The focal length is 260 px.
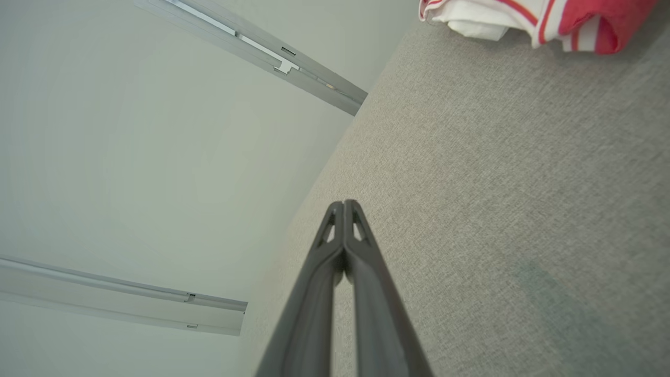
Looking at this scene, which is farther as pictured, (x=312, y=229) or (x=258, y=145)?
(x=258, y=145)

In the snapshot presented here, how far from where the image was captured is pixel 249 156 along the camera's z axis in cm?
58.2

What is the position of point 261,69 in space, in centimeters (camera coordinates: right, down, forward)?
(-13.2, -21.9, 47.8)

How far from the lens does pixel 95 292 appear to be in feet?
2.38

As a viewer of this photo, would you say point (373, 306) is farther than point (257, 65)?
No

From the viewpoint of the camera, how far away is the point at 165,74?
452 mm

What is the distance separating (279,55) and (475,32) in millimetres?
379

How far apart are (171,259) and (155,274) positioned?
0.187 feet

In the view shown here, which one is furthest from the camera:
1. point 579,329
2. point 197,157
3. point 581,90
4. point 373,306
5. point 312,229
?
point 197,157

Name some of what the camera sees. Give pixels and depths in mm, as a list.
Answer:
- garment (602,20): 108 mm

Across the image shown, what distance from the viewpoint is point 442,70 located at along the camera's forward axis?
24.7 cm

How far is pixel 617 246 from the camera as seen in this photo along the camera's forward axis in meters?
0.11

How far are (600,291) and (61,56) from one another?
701mm

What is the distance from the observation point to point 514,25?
0.509 feet

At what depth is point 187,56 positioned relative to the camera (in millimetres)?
445

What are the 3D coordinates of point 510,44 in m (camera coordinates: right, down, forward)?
(0.131, -0.107, 0.186)

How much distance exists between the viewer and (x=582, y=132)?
0.425 feet

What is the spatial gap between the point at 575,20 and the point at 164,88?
0.56m
